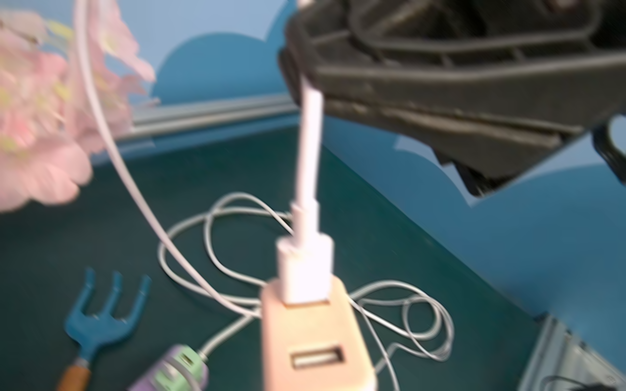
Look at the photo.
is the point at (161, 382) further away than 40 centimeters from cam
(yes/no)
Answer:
No.
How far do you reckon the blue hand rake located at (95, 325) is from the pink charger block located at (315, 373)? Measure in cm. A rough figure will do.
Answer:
37 centimeters.
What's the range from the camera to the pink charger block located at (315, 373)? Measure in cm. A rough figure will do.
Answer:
7 centimeters.
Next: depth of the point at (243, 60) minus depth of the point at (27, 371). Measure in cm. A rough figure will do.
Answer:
34 centimeters.
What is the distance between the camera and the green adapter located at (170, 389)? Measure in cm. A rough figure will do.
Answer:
26 centimeters.
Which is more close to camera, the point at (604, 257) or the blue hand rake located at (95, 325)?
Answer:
The blue hand rake located at (95, 325).
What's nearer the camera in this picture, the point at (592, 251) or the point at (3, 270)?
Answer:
The point at (3, 270).
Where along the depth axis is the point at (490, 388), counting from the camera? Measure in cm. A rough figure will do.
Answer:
42 centimeters.
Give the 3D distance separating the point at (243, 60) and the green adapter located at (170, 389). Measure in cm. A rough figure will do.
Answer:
55 centimeters.
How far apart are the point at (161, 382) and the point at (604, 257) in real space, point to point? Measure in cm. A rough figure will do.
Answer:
68 centimeters.
